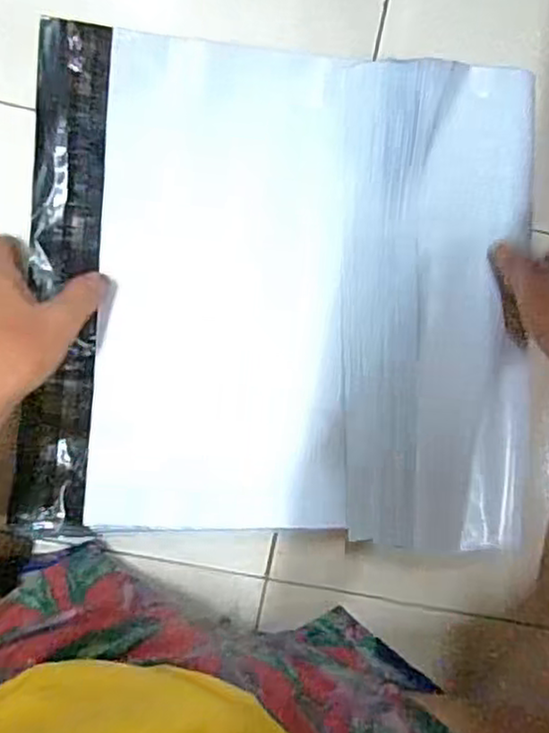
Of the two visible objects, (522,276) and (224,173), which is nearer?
(522,276)

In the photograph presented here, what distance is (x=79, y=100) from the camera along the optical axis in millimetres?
432

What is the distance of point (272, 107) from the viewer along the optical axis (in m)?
0.47

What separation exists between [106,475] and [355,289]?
0.720 feet

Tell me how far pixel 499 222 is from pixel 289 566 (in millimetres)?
295

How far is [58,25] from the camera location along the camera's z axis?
0.41 m

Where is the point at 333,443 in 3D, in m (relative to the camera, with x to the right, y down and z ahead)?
(0.043, 0.055, 0.497)

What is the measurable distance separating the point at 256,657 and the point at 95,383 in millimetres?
204

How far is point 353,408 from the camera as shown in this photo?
1.621 ft

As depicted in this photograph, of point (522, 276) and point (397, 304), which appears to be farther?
point (397, 304)

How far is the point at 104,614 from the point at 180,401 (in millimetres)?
143

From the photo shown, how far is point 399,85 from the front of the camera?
455 millimetres

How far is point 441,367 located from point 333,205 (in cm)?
14.1

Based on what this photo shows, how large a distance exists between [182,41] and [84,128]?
92 mm

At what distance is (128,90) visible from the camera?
0.44 meters

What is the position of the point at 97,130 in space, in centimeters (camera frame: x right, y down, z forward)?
(-12.1, -16.1, 44.2)

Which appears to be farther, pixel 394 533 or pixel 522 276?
pixel 394 533

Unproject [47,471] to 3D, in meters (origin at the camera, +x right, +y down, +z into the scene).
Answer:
(-0.150, 0.069, 0.453)

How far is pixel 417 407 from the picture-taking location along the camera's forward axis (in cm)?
48.2

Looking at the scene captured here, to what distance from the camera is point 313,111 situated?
0.47 meters

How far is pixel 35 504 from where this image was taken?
44.7cm
